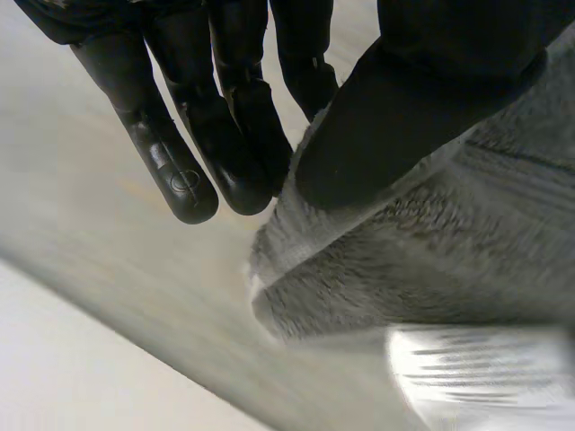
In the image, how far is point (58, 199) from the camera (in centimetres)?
57.1

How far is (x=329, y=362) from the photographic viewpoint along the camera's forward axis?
570 mm

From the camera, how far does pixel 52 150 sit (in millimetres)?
567

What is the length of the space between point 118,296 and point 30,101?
345mm

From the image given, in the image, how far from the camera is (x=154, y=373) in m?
0.552

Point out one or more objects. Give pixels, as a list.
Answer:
- towel [432,261]

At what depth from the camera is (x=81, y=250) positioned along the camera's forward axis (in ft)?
1.890

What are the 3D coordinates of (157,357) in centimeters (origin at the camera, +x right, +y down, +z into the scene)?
(-21.6, 23.0, 57.9)

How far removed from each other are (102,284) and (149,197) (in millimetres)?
166

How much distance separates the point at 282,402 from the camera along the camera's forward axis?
577mm

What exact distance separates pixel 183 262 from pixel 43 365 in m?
0.255

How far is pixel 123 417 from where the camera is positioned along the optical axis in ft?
1.672

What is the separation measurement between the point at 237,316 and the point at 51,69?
49.5 cm

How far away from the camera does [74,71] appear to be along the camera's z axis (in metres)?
0.556

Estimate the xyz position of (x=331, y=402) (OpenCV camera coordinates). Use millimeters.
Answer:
(70, 302, 574)
